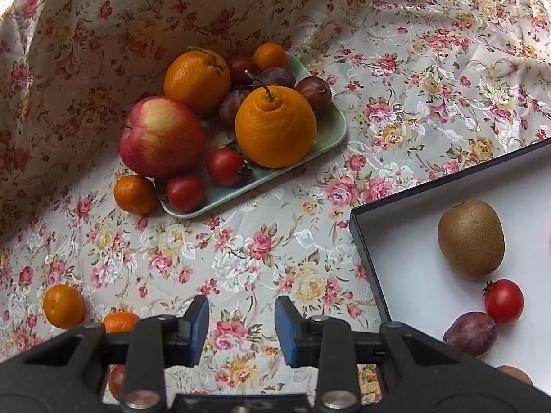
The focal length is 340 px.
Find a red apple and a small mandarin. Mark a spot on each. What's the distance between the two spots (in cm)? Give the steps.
Red apple: pixel (161, 138), depth ≈ 26.0 cm
Small mandarin: pixel (135, 194), depth ≈ 29.1 cm
Gap in the image plane ≈ 5.3 cm
Depth gap = 29.1 − 26.0 = 3.1 cm
Distance = √(gap in the image plane² + depth gap²) = √(5.3² + 3.1²) = 6.1 cm
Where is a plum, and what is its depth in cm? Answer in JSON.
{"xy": [470, 334], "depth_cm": 18.7}
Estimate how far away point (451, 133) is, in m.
0.267
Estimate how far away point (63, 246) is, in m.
0.330
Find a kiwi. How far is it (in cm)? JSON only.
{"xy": [471, 238], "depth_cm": 19.6}
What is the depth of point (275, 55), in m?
0.311
